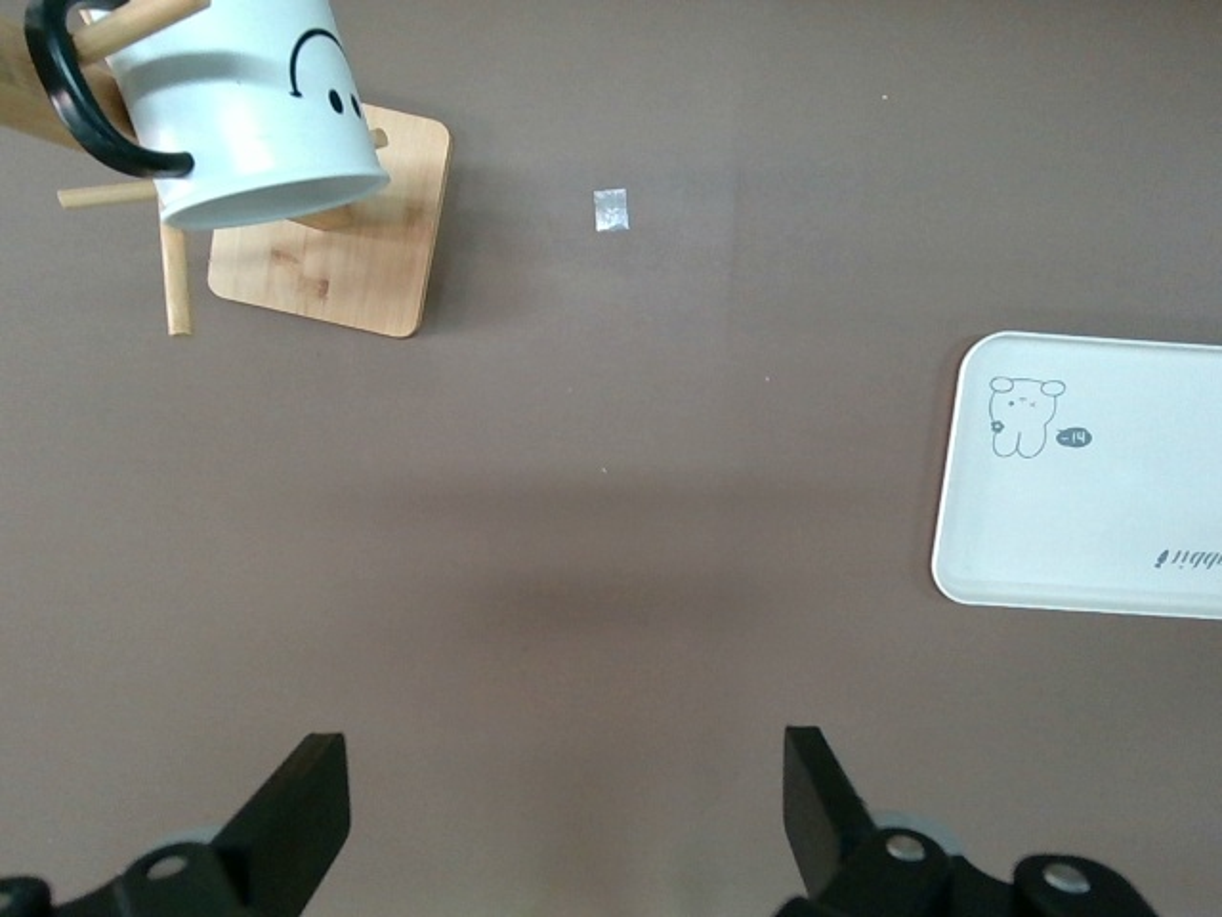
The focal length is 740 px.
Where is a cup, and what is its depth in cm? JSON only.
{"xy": [239, 94], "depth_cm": 27.5}
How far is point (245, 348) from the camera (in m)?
0.574
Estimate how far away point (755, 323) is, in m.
0.569
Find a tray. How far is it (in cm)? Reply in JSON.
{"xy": [1083, 457], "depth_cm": 58.6}
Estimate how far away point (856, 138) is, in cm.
54.5
